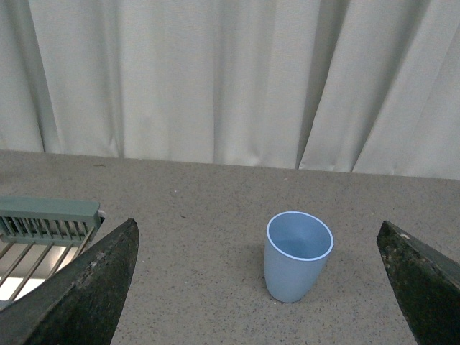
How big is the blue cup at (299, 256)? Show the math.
Physical size ~ 11.0 cm
Opposite edges: (299, 212), (299, 299)
Apparent size = 299 - 212 = 87 px
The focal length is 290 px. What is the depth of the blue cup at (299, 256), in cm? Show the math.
Depth = focal length * physical size / apparent size = 290 * 11.0 / 87 = 36.7 cm
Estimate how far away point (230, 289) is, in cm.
39.1
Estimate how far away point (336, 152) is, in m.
0.640
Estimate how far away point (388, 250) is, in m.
0.093
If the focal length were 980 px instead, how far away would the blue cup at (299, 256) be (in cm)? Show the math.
Depth = focal length * physical size / apparent size = 980 * 11.0 / 87 = 123.9 cm
